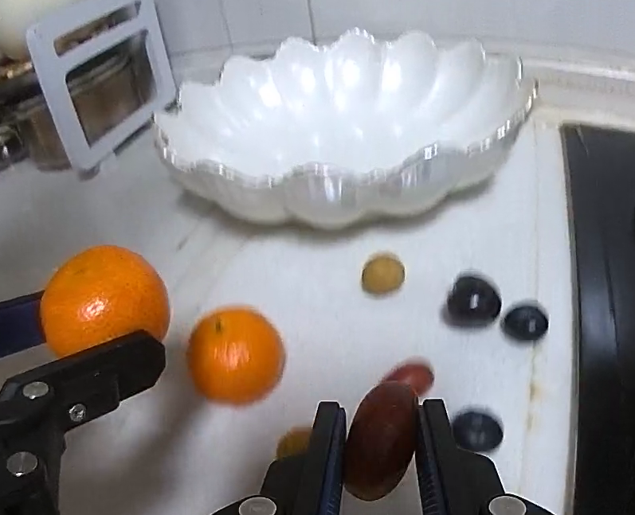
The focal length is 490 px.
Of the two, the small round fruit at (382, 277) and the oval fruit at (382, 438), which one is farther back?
The small round fruit.
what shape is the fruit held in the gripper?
An elongated oval
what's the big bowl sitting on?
The bowl is on a white countertop.
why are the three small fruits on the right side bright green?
They aren't green, they're very dark, nearly black.
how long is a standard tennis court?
A standard tennis court is about 23.8 m long.
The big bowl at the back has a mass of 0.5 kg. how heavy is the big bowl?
The big bowl has a mass of 0.5 kg.
